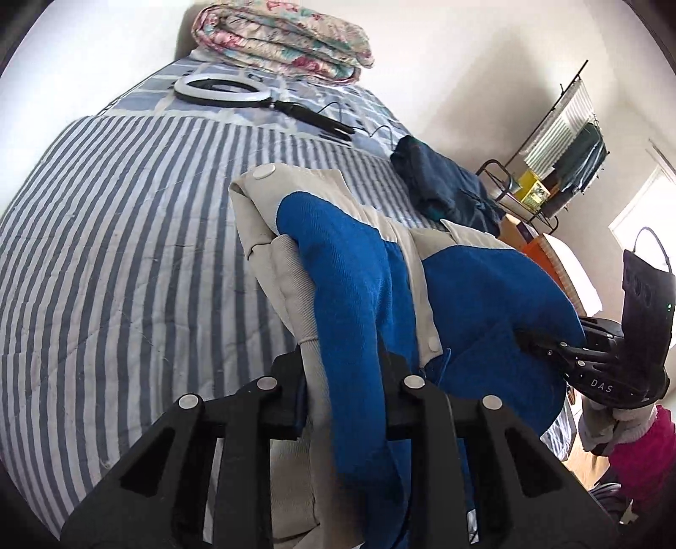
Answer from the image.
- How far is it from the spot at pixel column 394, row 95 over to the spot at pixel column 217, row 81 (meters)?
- Estimated: 1.340 meters.
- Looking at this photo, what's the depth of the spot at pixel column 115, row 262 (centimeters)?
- Estimated at 19.4 centimeters.
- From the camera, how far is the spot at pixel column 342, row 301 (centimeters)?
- I'd say 9.2 centimeters.
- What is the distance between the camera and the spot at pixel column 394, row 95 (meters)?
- I'd say 1.484 meters.
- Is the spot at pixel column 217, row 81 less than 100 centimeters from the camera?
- Yes.
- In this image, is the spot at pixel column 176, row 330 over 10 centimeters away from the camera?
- Yes.
